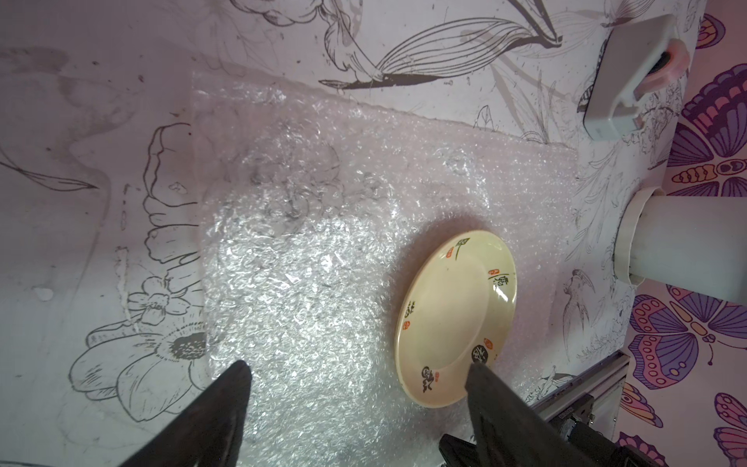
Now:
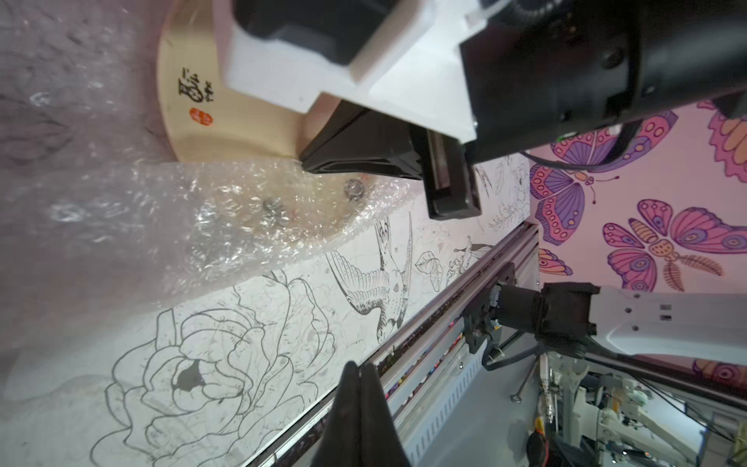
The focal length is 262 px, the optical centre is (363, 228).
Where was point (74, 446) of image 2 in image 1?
out of view
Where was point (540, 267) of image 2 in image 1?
[623, 403]
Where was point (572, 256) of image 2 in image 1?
[667, 408]
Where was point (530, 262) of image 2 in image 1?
[611, 395]
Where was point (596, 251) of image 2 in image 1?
[701, 417]
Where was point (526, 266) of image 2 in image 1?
[606, 400]
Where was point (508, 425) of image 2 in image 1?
out of view
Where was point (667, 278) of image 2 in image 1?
out of view
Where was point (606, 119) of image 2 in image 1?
moved
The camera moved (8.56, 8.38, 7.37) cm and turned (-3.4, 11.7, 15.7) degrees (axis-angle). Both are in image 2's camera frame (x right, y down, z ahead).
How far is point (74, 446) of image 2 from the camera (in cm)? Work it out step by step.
Same point in image 1: out of view, so can't triangulate
Estimated depth ≈ 11.9 cm
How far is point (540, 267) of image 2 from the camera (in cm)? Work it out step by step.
Same point in image 1: (623, 403)
Lens distortion: small, but non-square pixels can throw off triangulation
Estimated depth ≈ 63.6 cm
